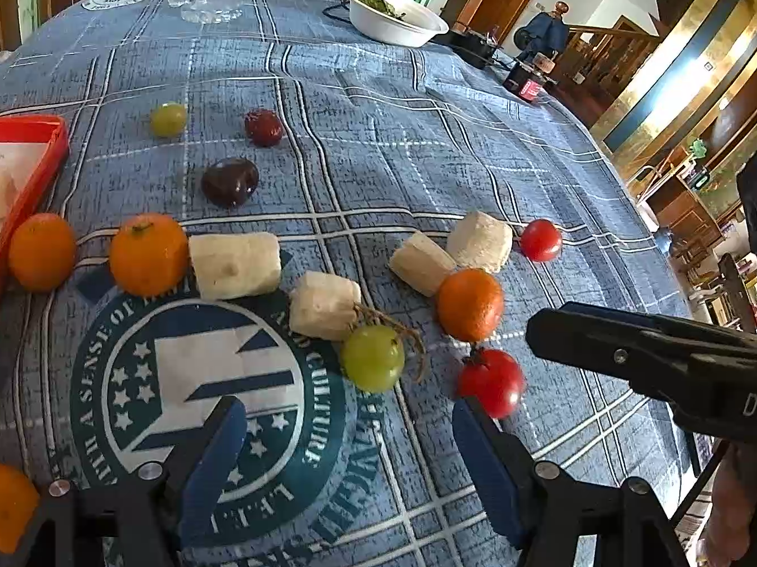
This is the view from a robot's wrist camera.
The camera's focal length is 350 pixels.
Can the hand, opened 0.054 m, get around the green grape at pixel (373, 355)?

Yes.

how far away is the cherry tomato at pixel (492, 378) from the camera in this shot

0.142 m.

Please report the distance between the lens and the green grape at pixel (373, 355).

0.132 m.

